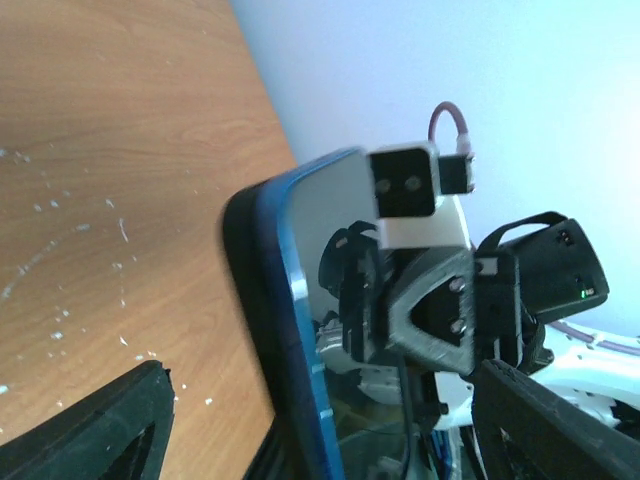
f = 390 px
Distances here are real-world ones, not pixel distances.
Prompt: Based on this photo, what's the distance between pixel (539, 158) and pixel (138, 305)? Round it. Write numbers in words.
Response: sixty-two centimetres

Prompt: Based on this photo, what's the distance between pixel (57, 335) and pixel (255, 271)? Round it. Write numbers in words.
Response: twenty-two centimetres

Prompt: Based on this photo, what's the distance between pixel (106, 276) and pixel (110, 224)? Round it. Write numbers in words.
Response: four centimetres

Prompt: Depth reading at pixel (110, 224)? Round it. Write numbers in words.
Response: thirty-one centimetres

Prompt: Relative to the camera, is pixel (57, 335) nearer than pixel (138, 305)? Answer yes or no.
Response: yes

Prompt: With pixel (255, 271) as zero, what's the depth of pixel (539, 158)? Round it. Write numbers in words.
Response: fifty-three centimetres

